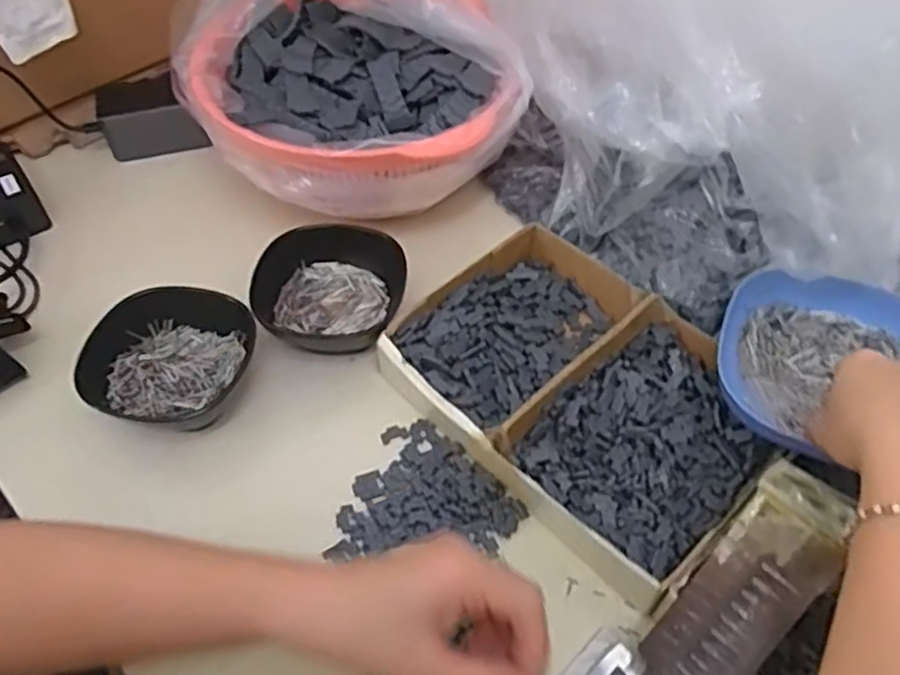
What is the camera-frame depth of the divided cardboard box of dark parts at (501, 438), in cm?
48.9
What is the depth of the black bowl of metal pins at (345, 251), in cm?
54.4
